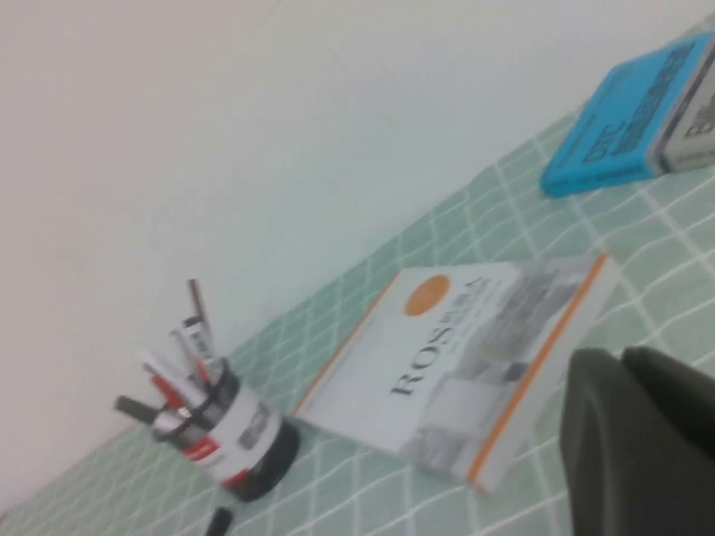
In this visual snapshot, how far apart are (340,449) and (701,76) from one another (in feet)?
1.343

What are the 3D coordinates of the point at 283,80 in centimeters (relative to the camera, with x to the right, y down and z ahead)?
(-6.8, -20.2, 70.1)

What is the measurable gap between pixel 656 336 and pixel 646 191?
0.155 m

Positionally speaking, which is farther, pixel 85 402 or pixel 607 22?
pixel 85 402

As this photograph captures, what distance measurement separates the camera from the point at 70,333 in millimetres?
904

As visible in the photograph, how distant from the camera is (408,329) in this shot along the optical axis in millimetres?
564

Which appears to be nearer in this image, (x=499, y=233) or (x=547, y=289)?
(x=547, y=289)

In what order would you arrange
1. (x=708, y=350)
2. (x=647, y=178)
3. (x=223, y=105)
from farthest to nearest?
1. (x=223, y=105)
2. (x=647, y=178)
3. (x=708, y=350)

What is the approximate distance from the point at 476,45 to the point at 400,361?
0.337 m

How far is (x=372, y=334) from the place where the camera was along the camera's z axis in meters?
0.605

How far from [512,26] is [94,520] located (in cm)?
73.1

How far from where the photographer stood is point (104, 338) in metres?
0.907

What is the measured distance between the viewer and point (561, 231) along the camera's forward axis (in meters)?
0.545

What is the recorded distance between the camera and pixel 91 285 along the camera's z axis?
0.860m

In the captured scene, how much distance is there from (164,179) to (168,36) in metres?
0.159

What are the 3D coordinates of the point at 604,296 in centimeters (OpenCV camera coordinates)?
(16.8, 1.4, 44.6)

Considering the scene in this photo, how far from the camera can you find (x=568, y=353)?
0.429 metres

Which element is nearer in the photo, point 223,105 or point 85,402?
point 223,105

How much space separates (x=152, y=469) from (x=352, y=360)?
35.5 centimetres

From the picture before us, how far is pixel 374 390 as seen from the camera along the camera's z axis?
53.5cm

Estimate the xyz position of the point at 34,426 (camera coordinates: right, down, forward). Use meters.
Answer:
(-0.462, 0.222, 1.002)

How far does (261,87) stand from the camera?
707mm

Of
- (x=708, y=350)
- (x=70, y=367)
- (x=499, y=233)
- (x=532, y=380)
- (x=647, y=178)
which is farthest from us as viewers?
(x=70, y=367)
